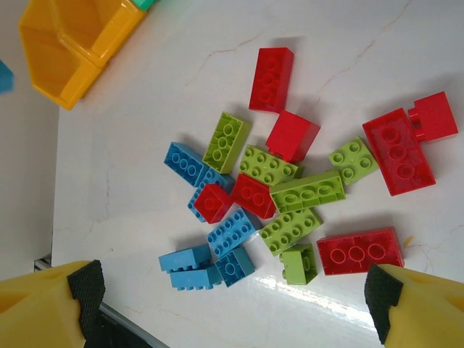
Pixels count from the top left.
from the fingertips, is the lime green brick at (353, 159) under 15cm away
A. No
B. Yes
=> A. No
I need to point straight at the red lego at (274, 64). How much left/right, how much up/down?
A. left: 4.1cm, up: 4.1cm
B. right: 4.1cm, down: 4.1cm
C. left: 4.1cm, down: 4.1cm
D. right: 4.1cm, up: 4.1cm
=> D. right: 4.1cm, up: 4.1cm
How far should the end effector advance along its axis to be level with the red lego at (274, 64)?
A. 7.1cm
B. 44.4cm
C. 24.1cm
D. 13.1cm
=> C. 24.1cm
In the left-right direction, how far is the lime-green lego at (233, 130) from the fingers?
=> left: 0.1cm
How far is the lime-green lego at (233, 130) in front of your fingers, counting only the gripper's forward direction?
A. 98.0cm
B. 38.0cm
C. 61.0cm
D. 23.6cm
=> D. 23.6cm
